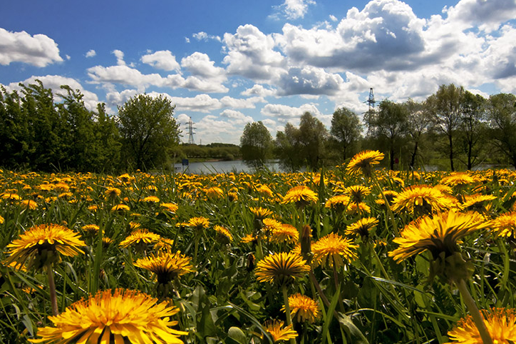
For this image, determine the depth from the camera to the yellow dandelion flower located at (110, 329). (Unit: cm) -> 12.2 centimeters
